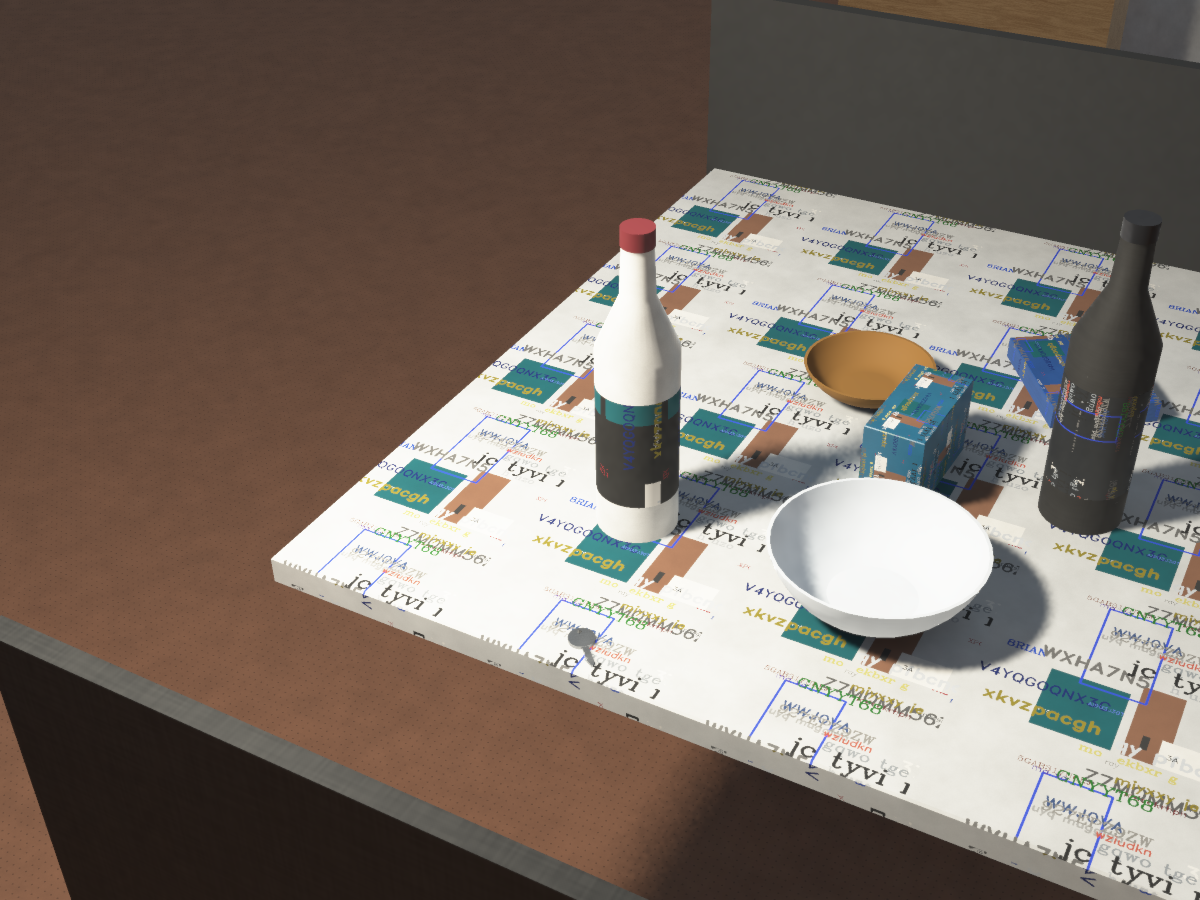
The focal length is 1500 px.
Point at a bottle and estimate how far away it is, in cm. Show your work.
Pixel: (637, 400)
Edge pixels: (594, 380), (680, 380)
Size in pixels = 680 - 594 = 86 px
Physical size ~ 7.4 cm
Distance from the camera = focal length * physical size / size in pixels = 1500 * 7.4 / 86 = 129.1 cm
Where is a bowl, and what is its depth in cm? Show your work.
Pixel: (878, 555)
Edge pixels: (771, 558), (993, 558)
Size in pixels = 993 - 771 = 222 px
Physical size ~ 18.5 cm
Distance from the camera = focal length * physical size / size in pixels = 1500 * 18.5 / 222 = 125.0 cm
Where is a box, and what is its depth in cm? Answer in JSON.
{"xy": [918, 429], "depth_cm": 136.3}
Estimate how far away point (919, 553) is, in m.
1.322
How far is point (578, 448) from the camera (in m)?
1.488
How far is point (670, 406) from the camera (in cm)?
129.2
